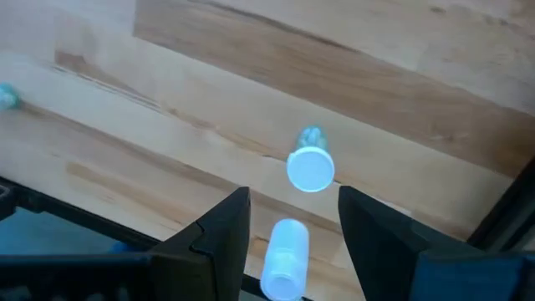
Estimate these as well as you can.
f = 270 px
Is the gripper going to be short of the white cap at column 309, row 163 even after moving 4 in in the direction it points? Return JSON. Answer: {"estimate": false}
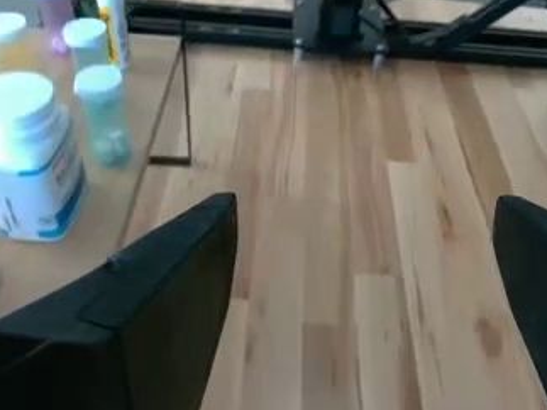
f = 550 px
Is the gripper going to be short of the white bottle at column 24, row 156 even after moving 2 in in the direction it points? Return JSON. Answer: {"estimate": true}
